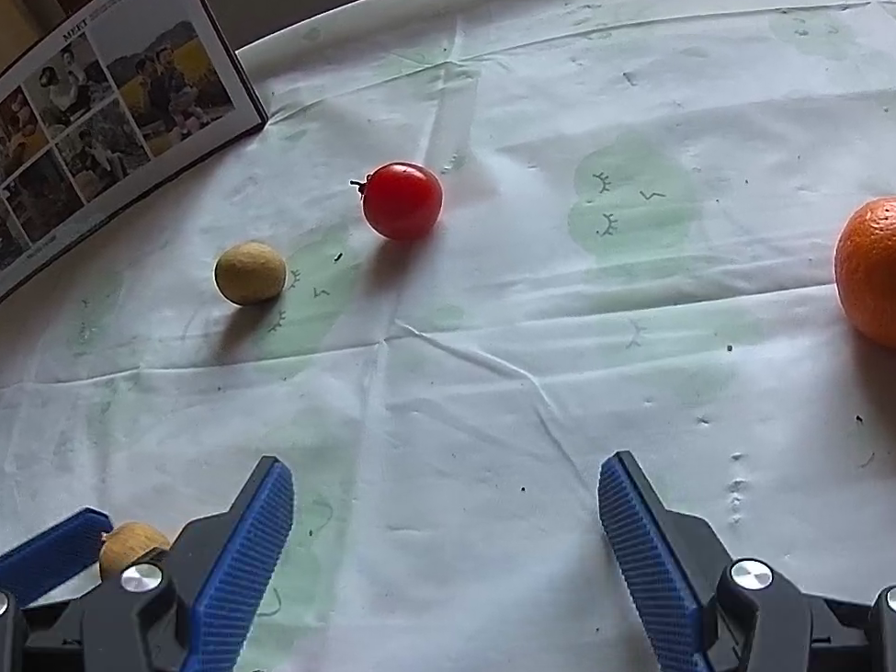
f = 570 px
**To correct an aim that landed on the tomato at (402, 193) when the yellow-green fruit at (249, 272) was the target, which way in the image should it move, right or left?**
left

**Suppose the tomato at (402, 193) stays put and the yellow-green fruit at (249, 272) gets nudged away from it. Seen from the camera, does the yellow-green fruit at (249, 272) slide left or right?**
left

